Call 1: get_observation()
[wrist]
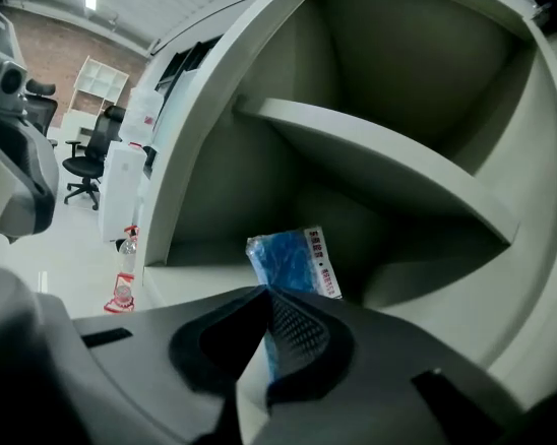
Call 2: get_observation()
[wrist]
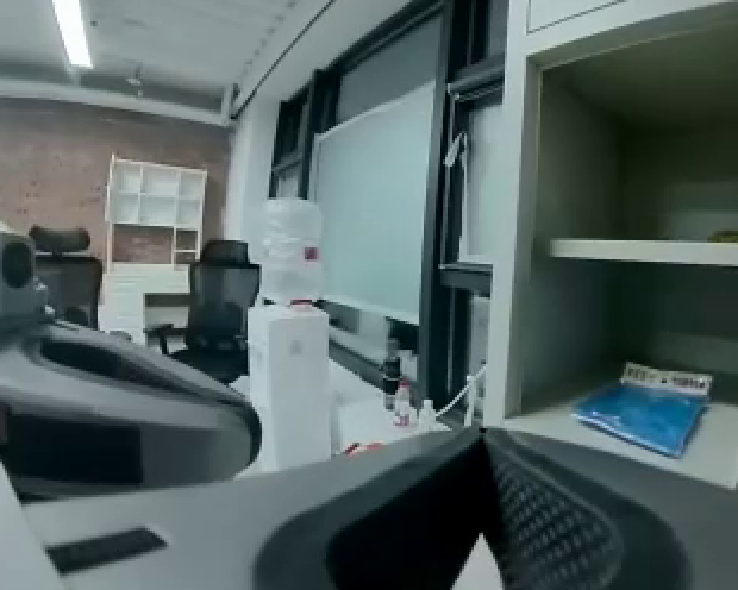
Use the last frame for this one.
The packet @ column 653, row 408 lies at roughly 33.3 cm from the camera.
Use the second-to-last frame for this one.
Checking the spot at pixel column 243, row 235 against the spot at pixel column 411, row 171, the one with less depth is the spot at pixel column 411, row 171.
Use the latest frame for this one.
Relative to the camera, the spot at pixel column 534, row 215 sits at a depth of 35.9 cm.
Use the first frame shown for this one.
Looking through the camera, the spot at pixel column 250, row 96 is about 13.5 cm away.
